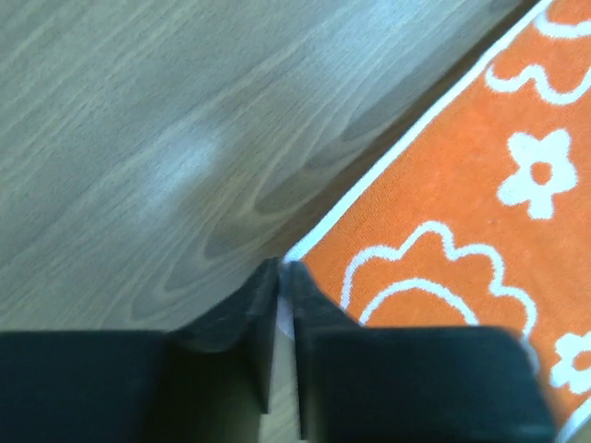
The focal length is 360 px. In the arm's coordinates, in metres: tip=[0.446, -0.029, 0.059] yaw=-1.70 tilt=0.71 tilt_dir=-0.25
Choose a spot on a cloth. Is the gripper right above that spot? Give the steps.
Cloth: at (464, 230)
Going straight down, the gripper lands at: (278, 243)
Gap right in the picture ≈ 0.103 m
Gap up in the picture ≈ 0.004 m
Picture right, in the arm's axes = (cos(yaw), sin(yaw)) = (cos(-1.70), sin(-1.70)) = (-0.129, -0.992)
Picture up, in the arm's axes = (-sin(yaw), cos(yaw)) = (0.992, -0.129)
Move = gap right · picture right + gap up · picture up = 0.103 · (-0.129, -0.992) + 0.004 · (0.992, -0.129) = (-0.009, -0.103) m
Target = tip + move = (0.446, -0.029) + (-0.009, -0.103) = (0.437, -0.132) m
Length of the move = √((-0.009)² + (-0.103)²) = 0.103 m
Lined up (within 0.02 m)? 0.103 ≥ 0.02, so no
